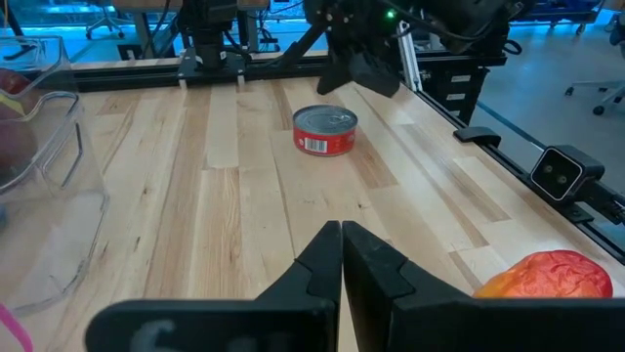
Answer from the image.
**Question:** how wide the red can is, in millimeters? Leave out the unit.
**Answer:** 77

